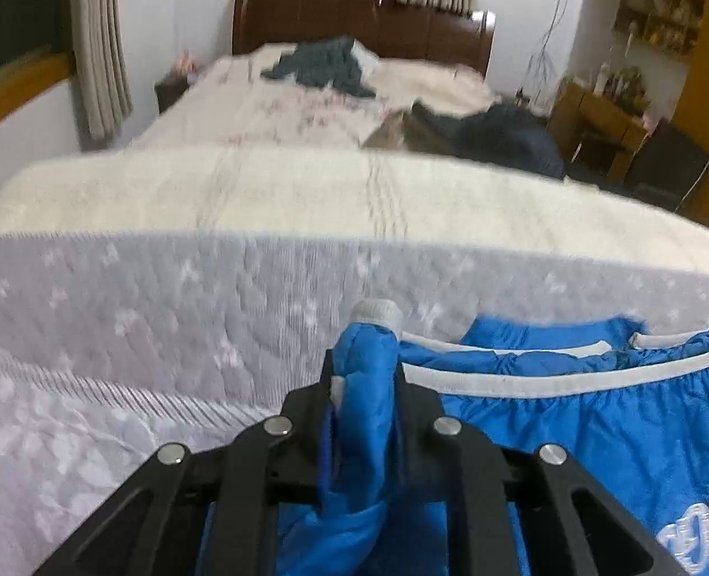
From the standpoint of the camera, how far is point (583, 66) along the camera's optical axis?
6.246 ft

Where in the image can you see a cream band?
(303, 194)

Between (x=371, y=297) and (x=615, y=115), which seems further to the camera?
(x=615, y=115)

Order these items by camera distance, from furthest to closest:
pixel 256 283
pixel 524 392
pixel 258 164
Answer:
1. pixel 258 164
2. pixel 256 283
3. pixel 524 392

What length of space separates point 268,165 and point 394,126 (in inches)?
22.21

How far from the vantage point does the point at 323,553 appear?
0.079 m

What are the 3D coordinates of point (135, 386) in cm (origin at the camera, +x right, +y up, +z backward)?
(-13.7, -6.3, -18.0)

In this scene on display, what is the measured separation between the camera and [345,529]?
3.23 inches

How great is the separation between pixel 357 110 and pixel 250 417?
1466 mm

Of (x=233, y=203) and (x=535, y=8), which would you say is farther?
(x=535, y=8)

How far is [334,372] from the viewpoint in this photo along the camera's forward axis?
0.109 m

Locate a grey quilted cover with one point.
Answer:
(134, 336)

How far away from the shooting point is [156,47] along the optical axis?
1.596 metres

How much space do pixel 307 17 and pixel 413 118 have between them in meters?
1.766

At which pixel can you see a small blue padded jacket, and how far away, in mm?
(614, 437), 132 mm

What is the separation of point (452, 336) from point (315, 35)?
7.917 feet

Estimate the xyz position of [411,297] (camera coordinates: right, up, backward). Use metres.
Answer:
(0.042, -0.007, -0.253)

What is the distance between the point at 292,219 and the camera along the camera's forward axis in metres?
0.307

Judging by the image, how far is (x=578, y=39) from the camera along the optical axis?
1757 mm

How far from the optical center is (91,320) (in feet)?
0.673

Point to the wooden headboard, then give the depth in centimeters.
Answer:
(360, 19), 180.6 centimeters
